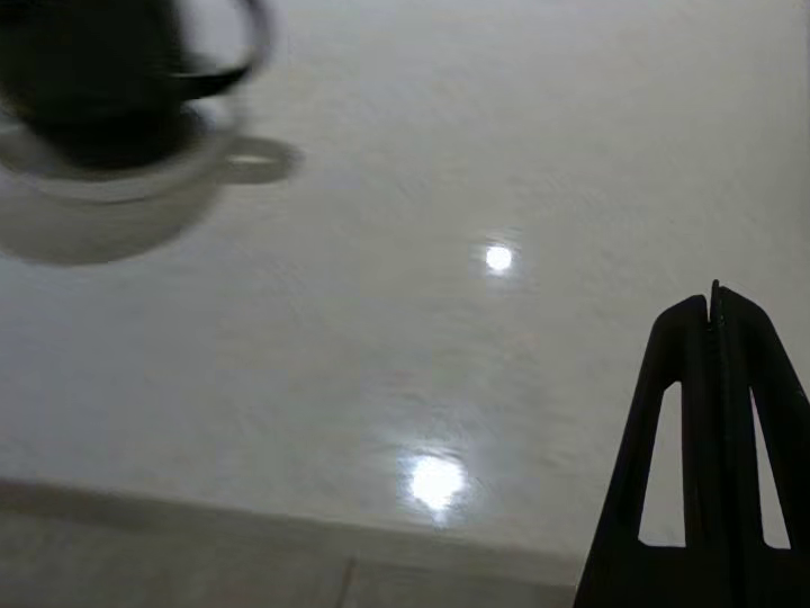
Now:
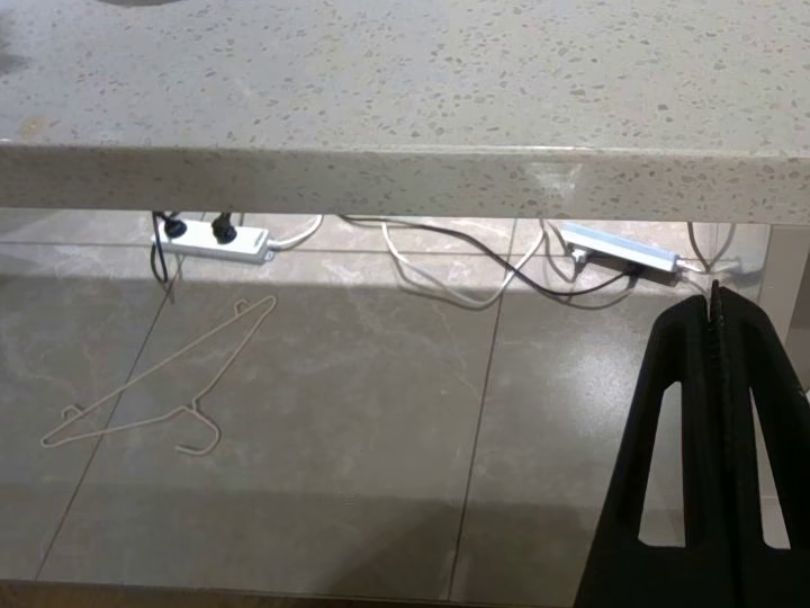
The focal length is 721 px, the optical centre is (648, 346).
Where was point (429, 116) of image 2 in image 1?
[380, 475]
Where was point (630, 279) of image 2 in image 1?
hidden
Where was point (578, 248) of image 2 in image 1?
hidden
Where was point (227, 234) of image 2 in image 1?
hidden
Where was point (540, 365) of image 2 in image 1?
hidden
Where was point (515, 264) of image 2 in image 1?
hidden
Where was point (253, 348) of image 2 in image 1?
hidden
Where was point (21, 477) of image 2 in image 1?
out of view
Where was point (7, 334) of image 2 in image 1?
out of view
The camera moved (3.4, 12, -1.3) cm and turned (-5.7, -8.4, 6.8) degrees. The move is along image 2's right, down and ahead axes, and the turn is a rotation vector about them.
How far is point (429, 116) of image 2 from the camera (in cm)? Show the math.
Same point in image 1: (380, 475)
Lens distortion: small
Without the rotation = (380, 475) rotated by (5.7, 8.4, -6.8) degrees = (509, 421)
Disparity in y = 421 - 116 = 305 px
Pixels from centre = 421 - 346 = 75 px
Depth = (focal length * move down - pixels from centre * move ahead) / disparity = (721 * 12 - 75 * (-1.3)) / 305 = (8652 - (-97.5)) / 305 = 8749.5 / 305 = 28.7 cm
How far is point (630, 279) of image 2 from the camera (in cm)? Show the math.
Same point in image 1: hidden, so can't triangulate
Depth by eye ~ 131.2 cm
